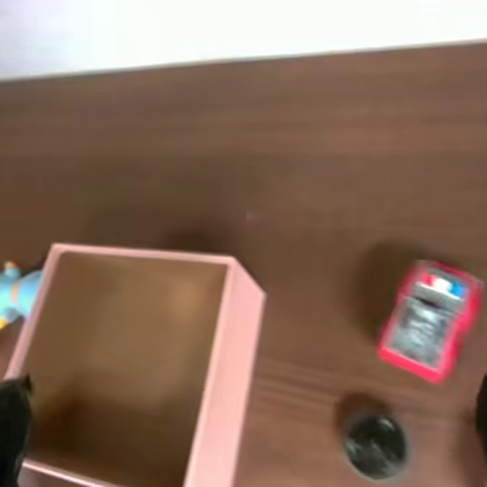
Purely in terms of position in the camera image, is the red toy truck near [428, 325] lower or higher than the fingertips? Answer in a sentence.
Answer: In the camera image, the red toy truck near [428, 325] appears higher than the fingertips.
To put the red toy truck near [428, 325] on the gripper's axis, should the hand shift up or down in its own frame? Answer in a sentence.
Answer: In the tool frame, pointing straight at the red toy truck near [428, 325] requires the gripper to move down.
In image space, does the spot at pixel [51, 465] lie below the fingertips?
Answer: Yes.
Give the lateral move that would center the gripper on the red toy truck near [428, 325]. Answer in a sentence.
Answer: Taken left-right from the claw, the red toy truck near [428, 325] is located 5.4 inches to the right.
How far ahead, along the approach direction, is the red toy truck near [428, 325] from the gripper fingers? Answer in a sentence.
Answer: The approach depth from the fingertips to the red toy truck near [428, 325] is about 7.9 inches.
